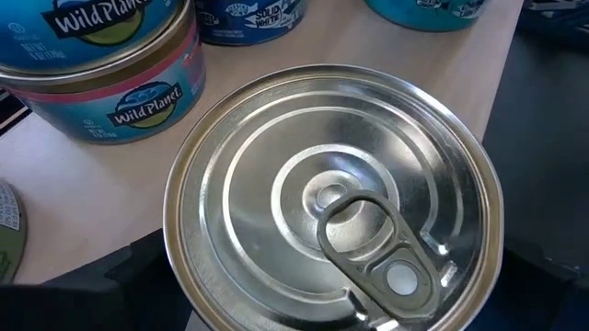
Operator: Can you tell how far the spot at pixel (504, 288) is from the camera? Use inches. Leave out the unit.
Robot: 2.9
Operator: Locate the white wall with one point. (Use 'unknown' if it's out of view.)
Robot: unknown
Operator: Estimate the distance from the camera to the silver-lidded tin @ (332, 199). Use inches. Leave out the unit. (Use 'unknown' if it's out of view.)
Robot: 3.2
